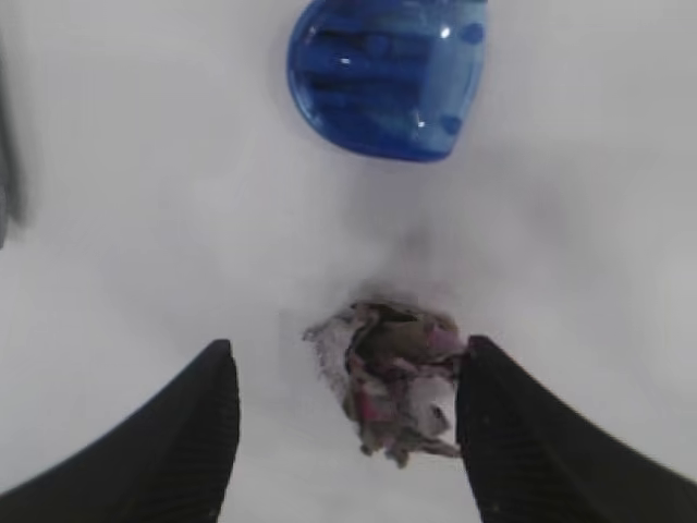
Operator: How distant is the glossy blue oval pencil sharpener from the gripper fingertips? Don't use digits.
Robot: Six centimetres.
